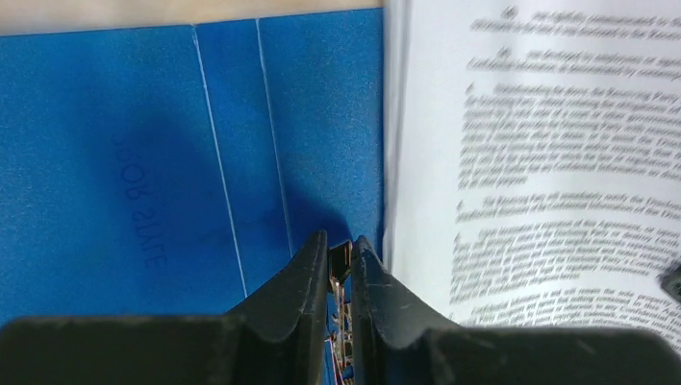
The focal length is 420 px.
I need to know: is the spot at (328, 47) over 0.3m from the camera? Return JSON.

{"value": false}

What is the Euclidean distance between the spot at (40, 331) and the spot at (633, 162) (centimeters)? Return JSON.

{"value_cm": 21.0}

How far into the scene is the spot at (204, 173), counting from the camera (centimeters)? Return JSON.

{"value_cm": 13.3}

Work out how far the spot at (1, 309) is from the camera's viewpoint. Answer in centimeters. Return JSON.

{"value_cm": 12.6}

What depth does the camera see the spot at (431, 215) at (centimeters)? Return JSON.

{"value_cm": 15.9}

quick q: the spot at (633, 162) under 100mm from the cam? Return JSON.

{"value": false}

